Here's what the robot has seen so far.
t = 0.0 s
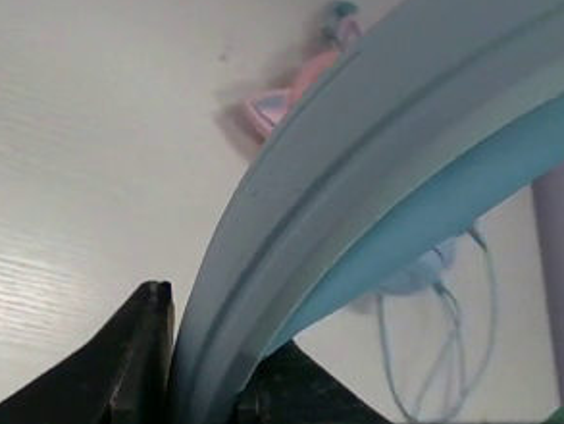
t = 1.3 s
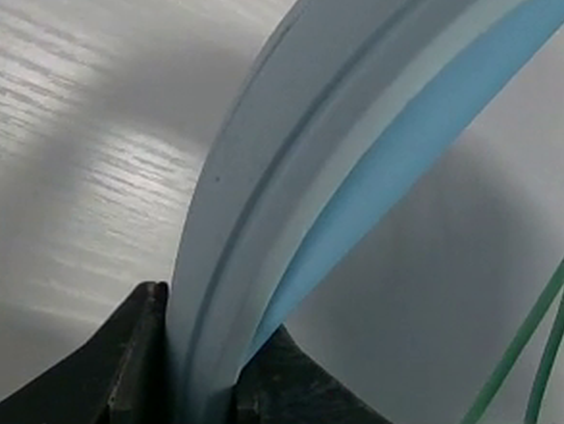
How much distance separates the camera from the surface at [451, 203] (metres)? 0.244m from the camera.
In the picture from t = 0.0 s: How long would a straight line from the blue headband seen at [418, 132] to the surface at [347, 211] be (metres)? It's about 0.012m.
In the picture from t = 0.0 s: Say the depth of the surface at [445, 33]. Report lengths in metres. About 0.088m.
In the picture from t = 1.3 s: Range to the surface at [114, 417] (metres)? Somewhere near 0.080m.
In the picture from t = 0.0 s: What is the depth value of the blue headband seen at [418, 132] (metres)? Roughly 0.086m from the viewpoint.
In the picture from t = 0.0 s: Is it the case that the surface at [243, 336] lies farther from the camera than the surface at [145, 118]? no
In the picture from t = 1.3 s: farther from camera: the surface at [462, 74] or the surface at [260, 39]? My answer is the surface at [260, 39].
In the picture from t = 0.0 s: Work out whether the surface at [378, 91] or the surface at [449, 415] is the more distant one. The surface at [449, 415], by depth.
